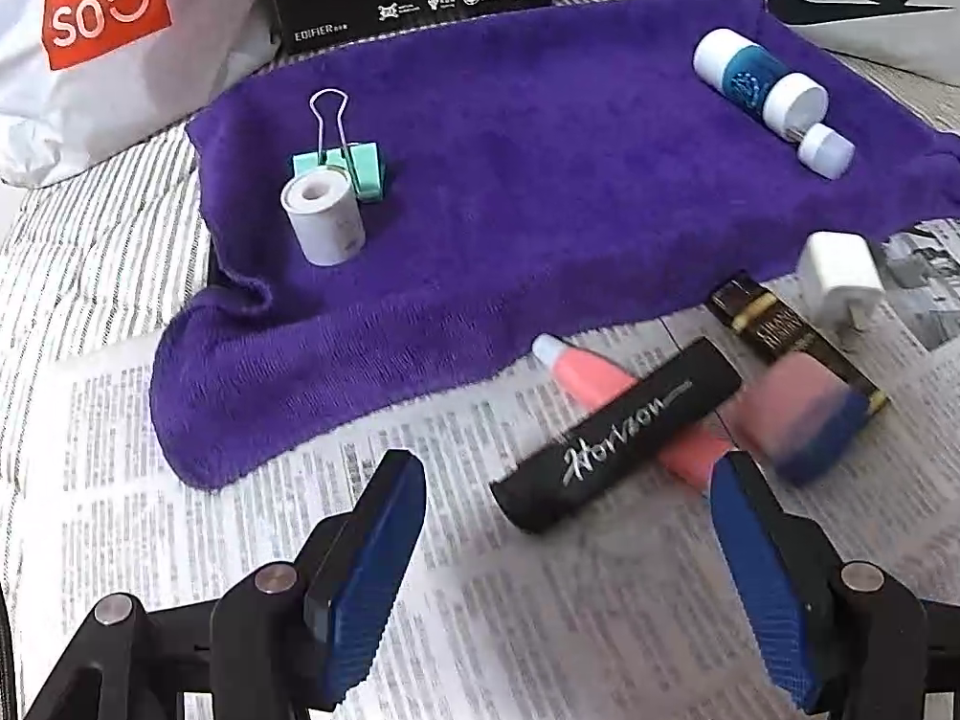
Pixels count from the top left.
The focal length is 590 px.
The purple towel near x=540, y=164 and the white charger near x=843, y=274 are 15 centimetres apart.
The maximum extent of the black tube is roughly 8 centimetres.
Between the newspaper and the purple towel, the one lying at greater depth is the purple towel.
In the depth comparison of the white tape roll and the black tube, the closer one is the black tube.
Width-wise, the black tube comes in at 2 centimetres.
